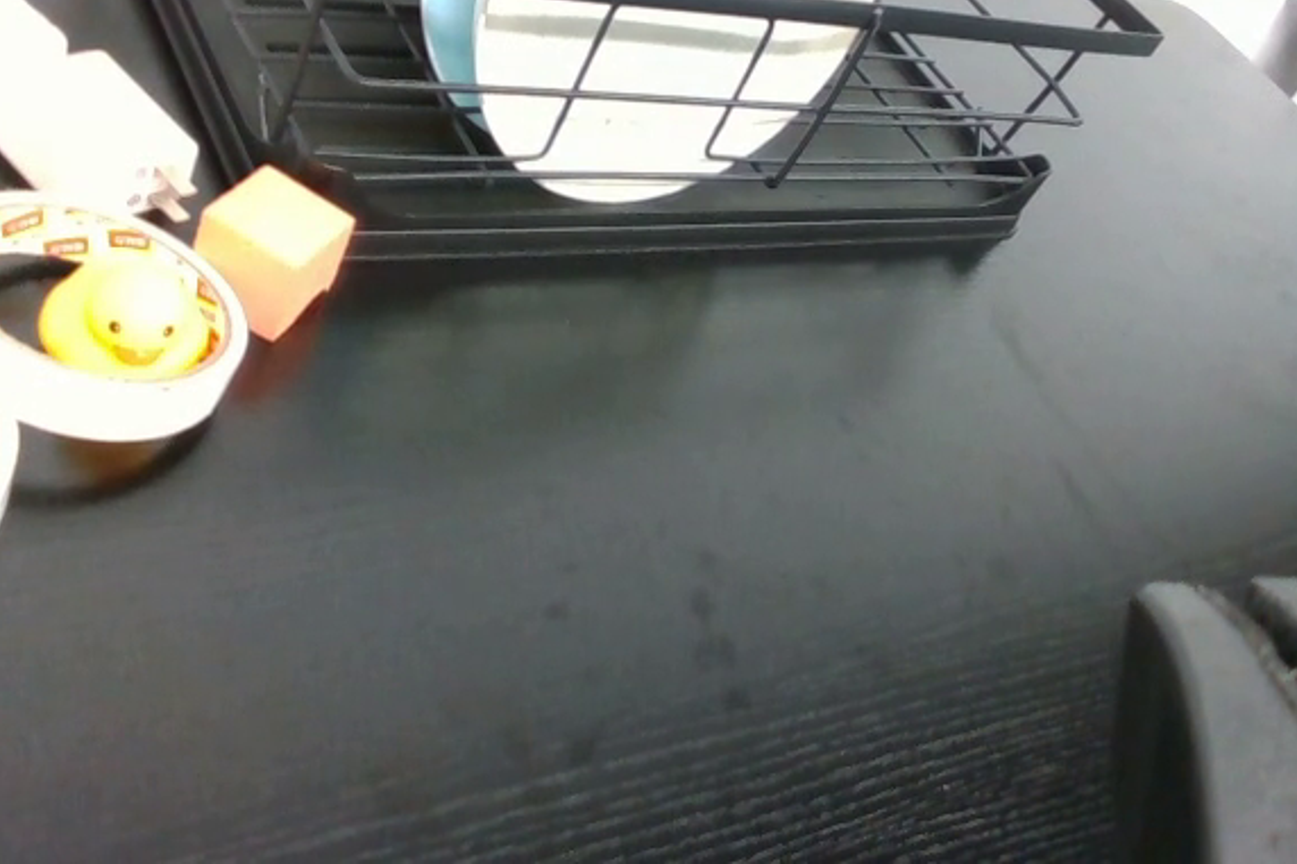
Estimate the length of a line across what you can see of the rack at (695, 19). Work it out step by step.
Real span ≈ 46.5 cm
Edges: (162, 19), (1146, 19)
Apparent span = 1146 − 162 = 984 px
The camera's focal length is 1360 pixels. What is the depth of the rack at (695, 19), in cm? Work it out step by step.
Distance = focal length × real span ÷ apparent span = 1360 × 46.5 ÷ 984 = 64.3 cm
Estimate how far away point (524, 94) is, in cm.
52.5
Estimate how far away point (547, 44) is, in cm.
55.6
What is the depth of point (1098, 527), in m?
0.599
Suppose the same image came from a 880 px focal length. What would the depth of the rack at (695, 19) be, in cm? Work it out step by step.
Distance = focal length × real span ÷ apparent span = 880 × 46.5 ÷ 984 = 41.6 cm
